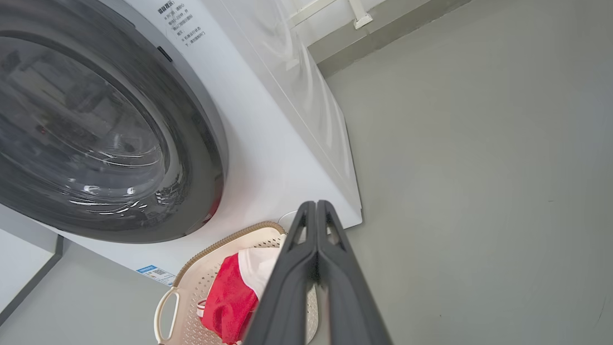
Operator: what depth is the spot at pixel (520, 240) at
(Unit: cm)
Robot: Around 42 centimetres
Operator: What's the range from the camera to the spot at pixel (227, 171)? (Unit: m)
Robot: Around 0.48 metres
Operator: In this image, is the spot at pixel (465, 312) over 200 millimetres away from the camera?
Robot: Yes
